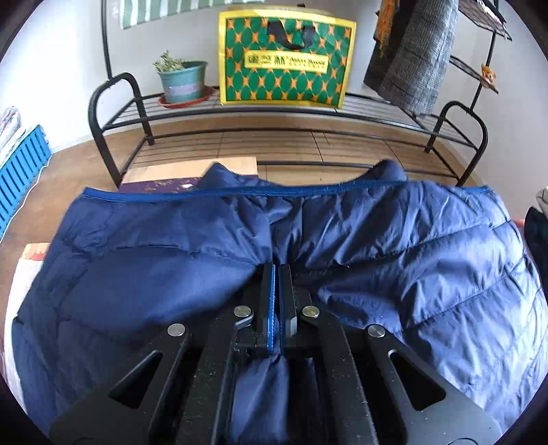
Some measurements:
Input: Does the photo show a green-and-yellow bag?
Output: Yes
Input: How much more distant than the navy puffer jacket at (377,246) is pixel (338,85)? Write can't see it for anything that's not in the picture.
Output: 34.9cm
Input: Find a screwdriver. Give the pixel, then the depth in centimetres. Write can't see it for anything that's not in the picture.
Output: can't see it
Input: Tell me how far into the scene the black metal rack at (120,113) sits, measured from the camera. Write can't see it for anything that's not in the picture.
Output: 53.9cm
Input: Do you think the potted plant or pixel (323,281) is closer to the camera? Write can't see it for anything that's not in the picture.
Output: Pixel (323,281)
